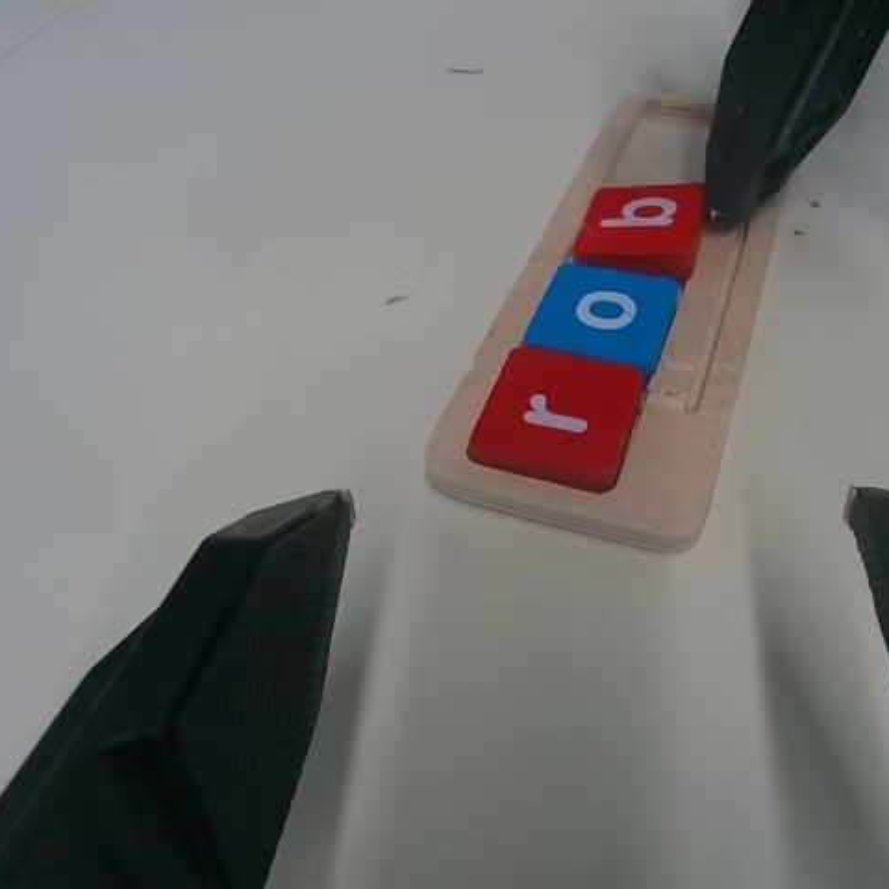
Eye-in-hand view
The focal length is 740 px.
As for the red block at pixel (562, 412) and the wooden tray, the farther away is the wooden tray.
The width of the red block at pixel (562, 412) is 3 centimetres.
